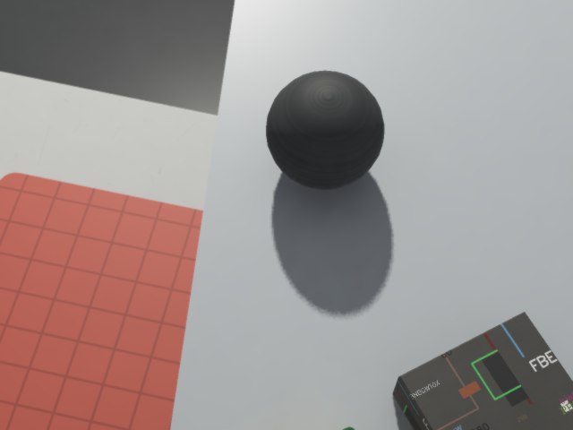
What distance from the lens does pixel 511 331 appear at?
517 mm

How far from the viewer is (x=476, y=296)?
55.7 cm

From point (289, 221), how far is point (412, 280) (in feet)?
0.254

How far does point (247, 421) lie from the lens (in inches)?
20.51

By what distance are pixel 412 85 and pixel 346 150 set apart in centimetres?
10.8

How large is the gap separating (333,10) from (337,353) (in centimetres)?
23.5

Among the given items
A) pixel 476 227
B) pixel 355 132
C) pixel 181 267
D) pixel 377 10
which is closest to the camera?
pixel 355 132

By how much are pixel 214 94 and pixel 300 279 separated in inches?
49.58

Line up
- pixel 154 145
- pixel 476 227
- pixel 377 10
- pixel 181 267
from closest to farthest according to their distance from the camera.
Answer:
pixel 476 227
pixel 377 10
pixel 181 267
pixel 154 145

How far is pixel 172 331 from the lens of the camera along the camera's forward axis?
853mm

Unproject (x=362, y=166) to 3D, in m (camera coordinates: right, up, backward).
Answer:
(0.041, 0.027, -0.551)

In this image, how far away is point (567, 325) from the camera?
0.550 m

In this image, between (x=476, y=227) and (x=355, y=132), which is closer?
(x=355, y=132)

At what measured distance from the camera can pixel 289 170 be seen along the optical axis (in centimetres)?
55.5

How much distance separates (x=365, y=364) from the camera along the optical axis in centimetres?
53.7

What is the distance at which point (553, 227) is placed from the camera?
1.900ft

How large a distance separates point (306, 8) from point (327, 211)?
15.0cm

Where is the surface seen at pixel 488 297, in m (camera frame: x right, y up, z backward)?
(0.111, -0.046, -0.557)

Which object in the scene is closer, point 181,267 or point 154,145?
point 181,267

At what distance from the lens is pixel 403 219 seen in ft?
1.902

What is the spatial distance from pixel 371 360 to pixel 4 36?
147.2 centimetres

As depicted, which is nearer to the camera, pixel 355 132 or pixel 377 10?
pixel 355 132

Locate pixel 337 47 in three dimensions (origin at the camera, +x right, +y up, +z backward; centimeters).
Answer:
(3.3, 10.6, -63.8)
